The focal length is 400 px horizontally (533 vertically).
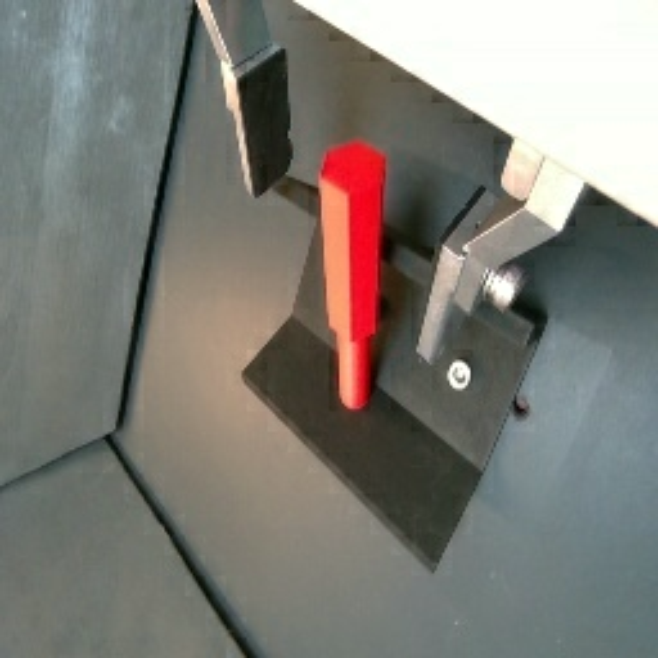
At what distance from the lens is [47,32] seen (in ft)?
0.880

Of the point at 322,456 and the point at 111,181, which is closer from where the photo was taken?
the point at 322,456

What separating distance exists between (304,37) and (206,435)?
210 mm

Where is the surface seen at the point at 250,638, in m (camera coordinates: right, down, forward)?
(-0.049, 0.162, 0.277)

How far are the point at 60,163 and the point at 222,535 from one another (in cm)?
23.6

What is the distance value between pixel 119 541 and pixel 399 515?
25.6 centimetres

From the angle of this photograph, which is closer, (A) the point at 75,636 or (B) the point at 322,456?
(B) the point at 322,456

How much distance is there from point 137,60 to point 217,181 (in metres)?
0.086

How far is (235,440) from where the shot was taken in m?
0.277

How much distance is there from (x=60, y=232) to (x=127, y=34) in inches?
4.75

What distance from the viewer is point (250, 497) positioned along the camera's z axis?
0.889 feet

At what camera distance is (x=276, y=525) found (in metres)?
0.259

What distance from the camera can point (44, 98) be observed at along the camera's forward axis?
10.95 inches

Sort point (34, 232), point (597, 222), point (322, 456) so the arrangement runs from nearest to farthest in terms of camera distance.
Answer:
point (597, 222)
point (322, 456)
point (34, 232)

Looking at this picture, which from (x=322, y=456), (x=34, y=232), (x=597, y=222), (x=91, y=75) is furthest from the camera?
(x=34, y=232)

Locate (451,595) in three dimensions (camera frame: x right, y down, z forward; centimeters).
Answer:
(6.4, 9.8, 19.6)

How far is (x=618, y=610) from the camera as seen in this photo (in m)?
0.158

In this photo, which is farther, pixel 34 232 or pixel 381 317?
pixel 34 232

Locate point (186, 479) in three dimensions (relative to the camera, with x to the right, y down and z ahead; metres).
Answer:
(-0.105, 0.088, 0.310)

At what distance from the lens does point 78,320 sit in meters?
0.323

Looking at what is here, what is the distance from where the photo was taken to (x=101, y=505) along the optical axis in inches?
13.29

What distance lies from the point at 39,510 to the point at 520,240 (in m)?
0.405

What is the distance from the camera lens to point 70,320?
322mm
